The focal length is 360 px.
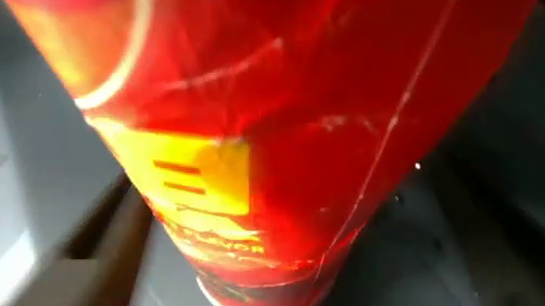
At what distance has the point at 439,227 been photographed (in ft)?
0.499

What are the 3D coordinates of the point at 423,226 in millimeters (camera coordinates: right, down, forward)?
(66, 32, 152)

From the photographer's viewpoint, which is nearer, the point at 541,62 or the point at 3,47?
the point at 541,62

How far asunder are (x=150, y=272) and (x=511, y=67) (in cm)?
16.4

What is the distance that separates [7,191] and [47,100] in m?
0.065

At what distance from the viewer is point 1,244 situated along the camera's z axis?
177 millimetres

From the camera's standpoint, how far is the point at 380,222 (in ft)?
0.550

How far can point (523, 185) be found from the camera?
102 mm

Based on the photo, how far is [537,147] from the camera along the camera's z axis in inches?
3.68

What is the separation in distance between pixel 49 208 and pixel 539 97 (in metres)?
0.215

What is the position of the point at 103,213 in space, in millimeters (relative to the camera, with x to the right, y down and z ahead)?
(-42, 15, 89)

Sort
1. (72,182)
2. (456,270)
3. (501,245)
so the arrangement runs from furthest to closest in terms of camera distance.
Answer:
1. (72,182)
2. (456,270)
3. (501,245)

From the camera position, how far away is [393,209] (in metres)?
0.165

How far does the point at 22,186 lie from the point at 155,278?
9.6 cm

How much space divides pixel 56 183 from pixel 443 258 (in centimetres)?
20.0

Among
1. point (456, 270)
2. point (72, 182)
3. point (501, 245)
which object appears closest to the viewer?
point (501, 245)

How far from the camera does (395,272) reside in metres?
0.156

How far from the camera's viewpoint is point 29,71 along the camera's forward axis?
0.794 ft

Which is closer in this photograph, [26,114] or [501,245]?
[501,245]

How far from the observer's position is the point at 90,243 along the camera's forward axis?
82mm

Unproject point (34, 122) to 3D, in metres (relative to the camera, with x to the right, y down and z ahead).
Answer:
(-0.146, -0.019, 0.218)

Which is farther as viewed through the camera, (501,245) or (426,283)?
(426,283)

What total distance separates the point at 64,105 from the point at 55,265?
0.182m
